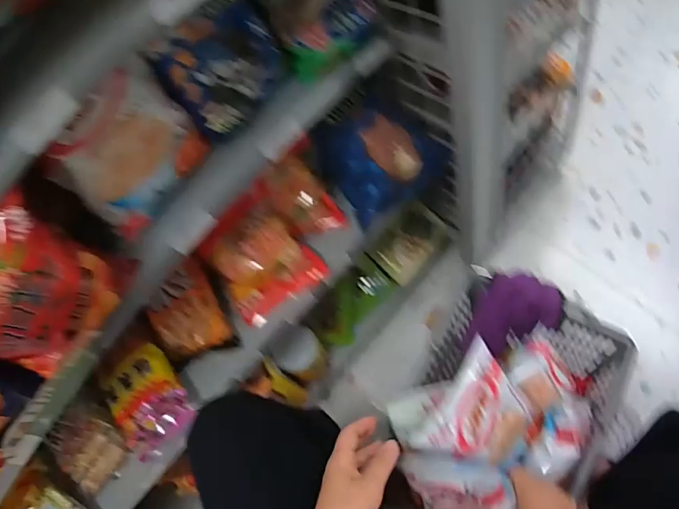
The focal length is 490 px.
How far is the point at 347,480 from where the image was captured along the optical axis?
0.408 metres

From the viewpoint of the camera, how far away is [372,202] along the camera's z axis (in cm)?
69.6

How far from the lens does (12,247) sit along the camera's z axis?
0.325m

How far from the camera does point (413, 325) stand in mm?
1021

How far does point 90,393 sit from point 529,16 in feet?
2.609

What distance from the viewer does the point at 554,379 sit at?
0.676 metres

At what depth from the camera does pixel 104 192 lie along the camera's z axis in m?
0.470

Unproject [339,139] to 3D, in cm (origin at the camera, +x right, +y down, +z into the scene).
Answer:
(0.0, -16.1, 66.3)

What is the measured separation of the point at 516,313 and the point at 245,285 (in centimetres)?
43.1

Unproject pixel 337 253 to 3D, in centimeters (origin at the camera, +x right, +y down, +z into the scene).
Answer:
(-0.4, -0.2, 71.5)

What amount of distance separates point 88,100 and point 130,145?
0.225ft

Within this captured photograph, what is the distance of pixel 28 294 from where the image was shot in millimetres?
343

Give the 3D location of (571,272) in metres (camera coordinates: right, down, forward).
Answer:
(0.501, 0.032, 0.963)

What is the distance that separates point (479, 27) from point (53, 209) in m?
0.511

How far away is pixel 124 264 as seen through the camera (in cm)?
51.0

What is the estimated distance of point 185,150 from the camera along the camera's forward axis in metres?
0.507
